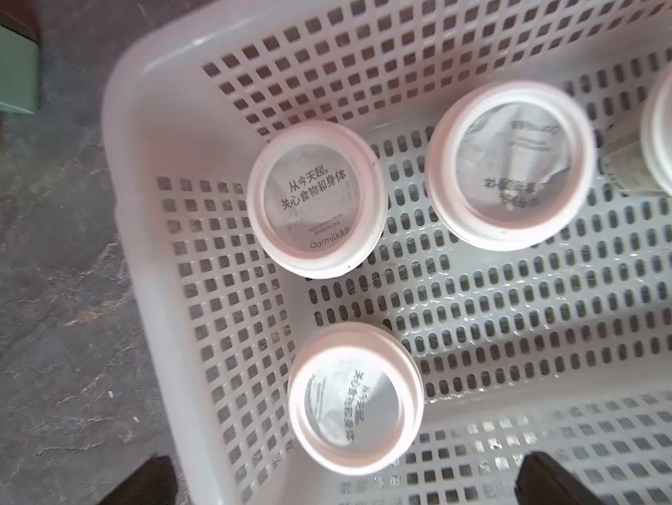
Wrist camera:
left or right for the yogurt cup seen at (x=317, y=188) Left.
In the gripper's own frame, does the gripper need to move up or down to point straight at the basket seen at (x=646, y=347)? Down.
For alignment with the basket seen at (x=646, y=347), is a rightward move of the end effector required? Yes.
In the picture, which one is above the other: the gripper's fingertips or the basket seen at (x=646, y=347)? The basket seen at (x=646, y=347).
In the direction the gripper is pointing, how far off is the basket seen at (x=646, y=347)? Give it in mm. Approx. 119 millimeters.
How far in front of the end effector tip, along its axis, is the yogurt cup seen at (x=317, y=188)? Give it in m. Approx. 0.117 meters.
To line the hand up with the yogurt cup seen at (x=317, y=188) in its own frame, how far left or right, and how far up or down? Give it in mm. Left: 16 millimeters; up: 40 millimeters.
